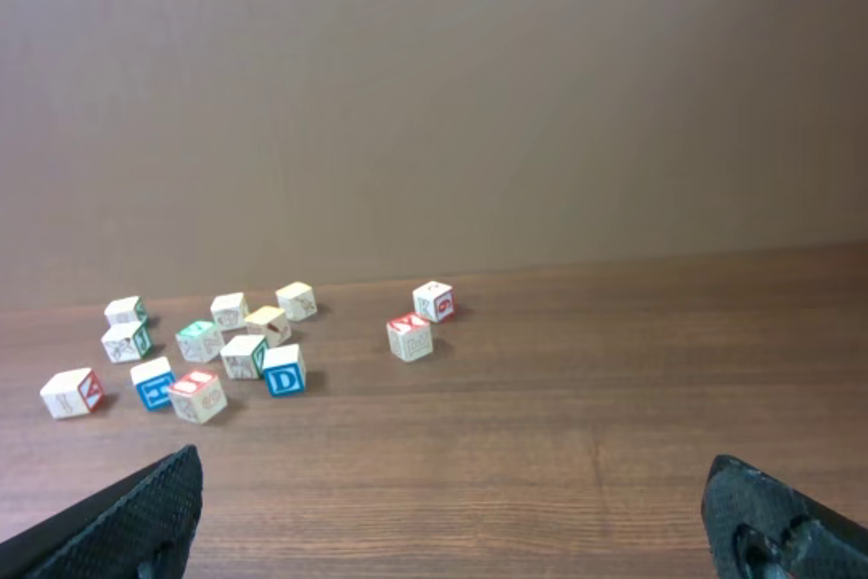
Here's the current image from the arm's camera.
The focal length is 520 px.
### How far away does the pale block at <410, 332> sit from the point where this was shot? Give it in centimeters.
Looks like 46.5 cm.

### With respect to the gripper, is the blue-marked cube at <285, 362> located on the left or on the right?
The answer is left.

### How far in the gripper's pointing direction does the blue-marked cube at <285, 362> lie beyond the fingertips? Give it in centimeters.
29.9 cm in the pointing direction.

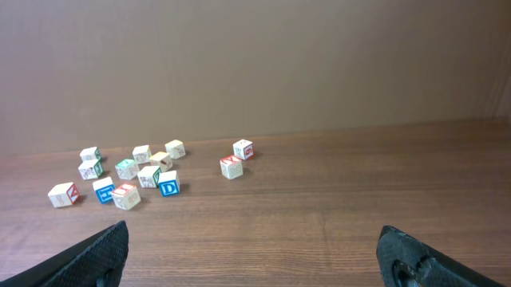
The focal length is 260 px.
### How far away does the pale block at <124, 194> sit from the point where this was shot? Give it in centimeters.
Looks like 41.5 cm.

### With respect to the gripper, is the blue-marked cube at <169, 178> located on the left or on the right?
The answer is left.

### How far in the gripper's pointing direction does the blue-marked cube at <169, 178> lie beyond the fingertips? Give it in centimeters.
30.1 cm in the pointing direction.

